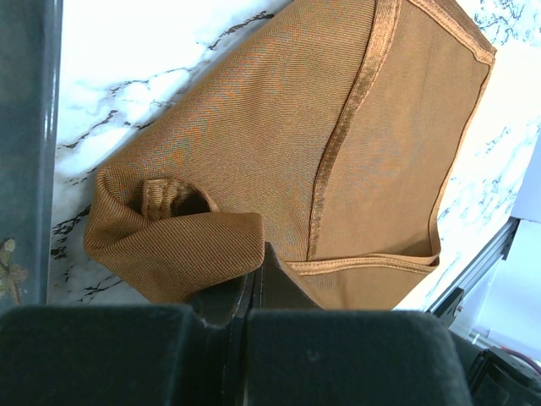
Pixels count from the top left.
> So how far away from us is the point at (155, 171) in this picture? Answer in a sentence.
The point at (155, 171) sits 10.6 cm from the camera.
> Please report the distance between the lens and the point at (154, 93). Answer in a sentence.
The range from the camera to the point at (154, 93) is 10.1 cm.
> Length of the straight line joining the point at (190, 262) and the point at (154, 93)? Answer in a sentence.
The distance from the point at (190, 262) to the point at (154, 93) is 5.3 cm.
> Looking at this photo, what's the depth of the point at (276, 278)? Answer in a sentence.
The point at (276, 278) is at a depth of 9.9 cm.
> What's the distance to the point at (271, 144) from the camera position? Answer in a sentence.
From the look of it, the point at (271, 144) is 13.7 cm from the camera.
